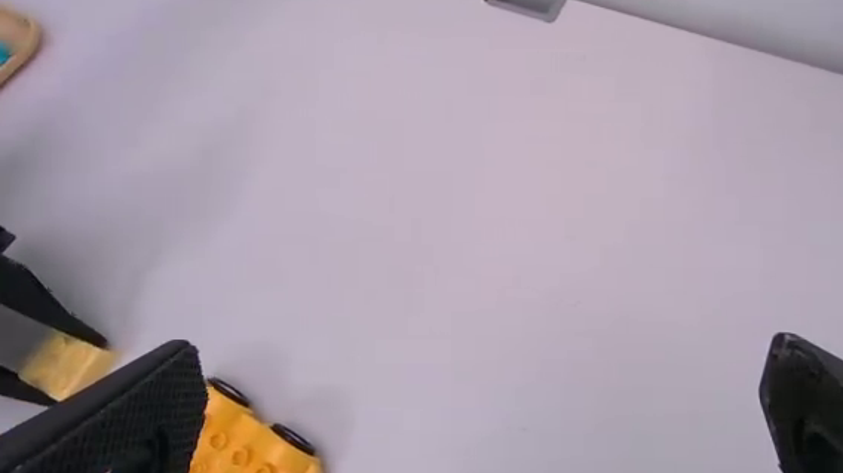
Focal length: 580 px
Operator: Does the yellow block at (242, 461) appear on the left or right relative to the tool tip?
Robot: It's left for the yellow block at (242, 461).
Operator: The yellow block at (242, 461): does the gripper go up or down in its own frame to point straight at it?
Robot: It's down in the gripper's frame.
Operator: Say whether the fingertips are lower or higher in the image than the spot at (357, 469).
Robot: In the image, the fingertips appear higher than the spot at (357, 469).
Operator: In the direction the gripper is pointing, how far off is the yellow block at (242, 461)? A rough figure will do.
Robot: 13cm more.
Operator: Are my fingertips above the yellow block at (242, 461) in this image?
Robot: Yes.
